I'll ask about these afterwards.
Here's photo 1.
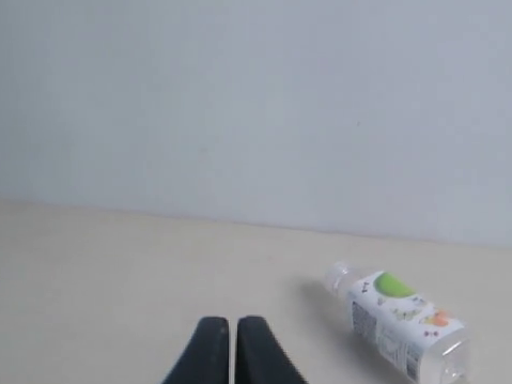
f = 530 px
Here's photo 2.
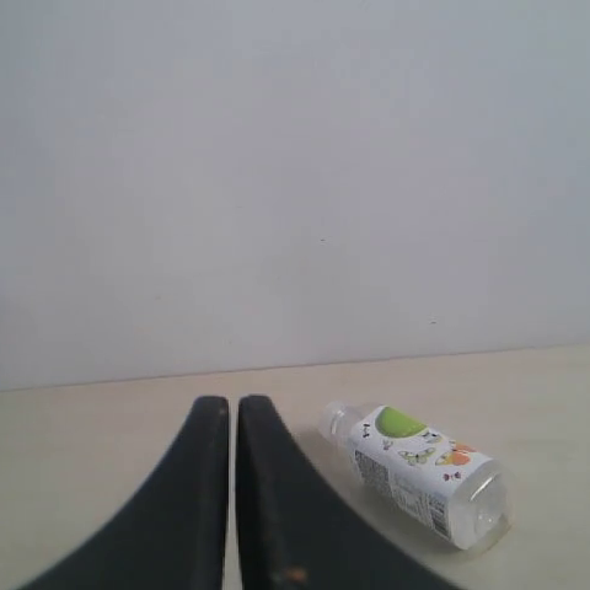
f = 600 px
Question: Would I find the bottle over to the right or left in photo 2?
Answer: right

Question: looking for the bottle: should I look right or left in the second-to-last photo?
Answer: right

